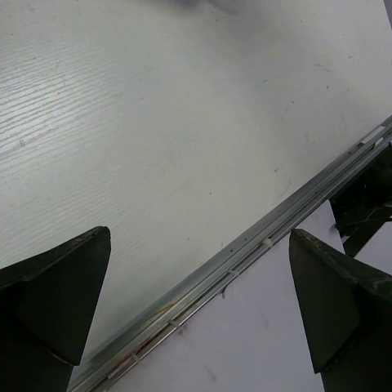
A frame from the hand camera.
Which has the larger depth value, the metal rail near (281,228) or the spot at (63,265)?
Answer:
The metal rail near (281,228)
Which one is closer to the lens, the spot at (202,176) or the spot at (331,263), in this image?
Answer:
The spot at (331,263)
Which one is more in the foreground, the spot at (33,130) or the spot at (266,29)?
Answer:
The spot at (33,130)
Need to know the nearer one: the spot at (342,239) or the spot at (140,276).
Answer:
The spot at (140,276)
